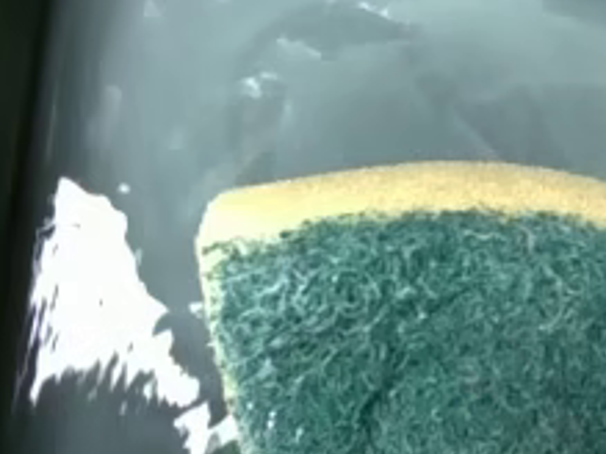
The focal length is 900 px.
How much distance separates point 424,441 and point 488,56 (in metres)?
0.127

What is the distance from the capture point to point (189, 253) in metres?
0.191

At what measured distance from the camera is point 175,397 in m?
0.188

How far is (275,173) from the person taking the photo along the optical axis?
0.191 metres

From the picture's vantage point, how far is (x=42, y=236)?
196 millimetres

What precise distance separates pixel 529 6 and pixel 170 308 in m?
0.097

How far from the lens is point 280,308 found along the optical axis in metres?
0.077

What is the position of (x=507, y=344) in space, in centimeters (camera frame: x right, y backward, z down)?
(1.7, -7.4, 1.0)

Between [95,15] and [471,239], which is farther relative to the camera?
[95,15]

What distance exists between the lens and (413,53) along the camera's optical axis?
7.46 inches

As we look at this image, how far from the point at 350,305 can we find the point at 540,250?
0.016 metres

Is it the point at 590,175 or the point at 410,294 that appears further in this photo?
the point at 590,175

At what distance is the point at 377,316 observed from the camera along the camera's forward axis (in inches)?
2.96

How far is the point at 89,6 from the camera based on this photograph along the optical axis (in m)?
0.200

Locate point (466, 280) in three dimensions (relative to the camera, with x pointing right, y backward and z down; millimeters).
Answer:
(13, -73, 4)

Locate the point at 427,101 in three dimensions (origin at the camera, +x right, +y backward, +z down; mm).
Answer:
(26, -188, -26)

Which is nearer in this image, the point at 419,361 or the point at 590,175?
the point at 419,361

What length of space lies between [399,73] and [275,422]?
0.122 metres

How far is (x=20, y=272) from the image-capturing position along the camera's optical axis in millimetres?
196
